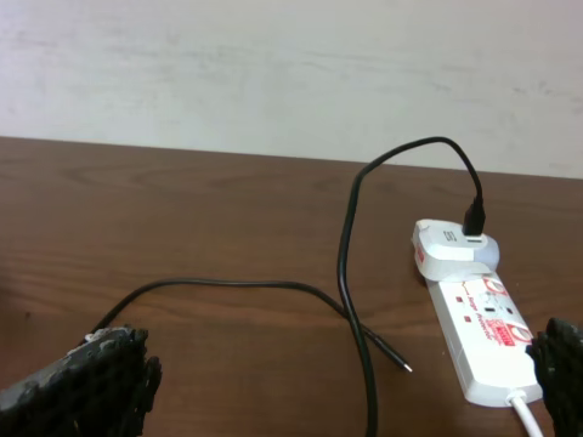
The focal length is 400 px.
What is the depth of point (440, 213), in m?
0.487
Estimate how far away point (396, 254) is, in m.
0.408
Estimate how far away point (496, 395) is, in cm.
25.8
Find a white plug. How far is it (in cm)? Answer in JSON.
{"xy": [487, 333], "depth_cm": 28.9}
